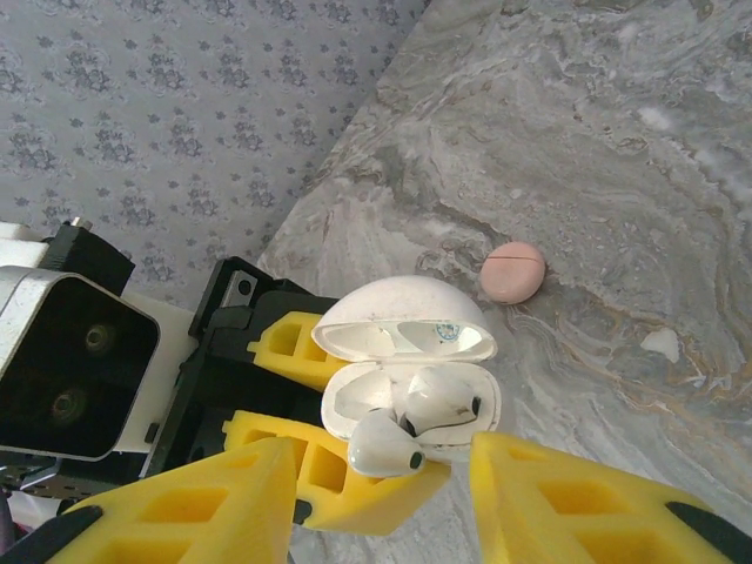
Which half of the frame is the better place to drop a tool that must not touch the white fleck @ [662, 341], right or left? -> left
With 12 o'clock as straight ahead, which is closer to the direction of the white fleck for a viewer at the camera looking where it looks: 3 o'clock or 9 o'clock? -> 3 o'clock
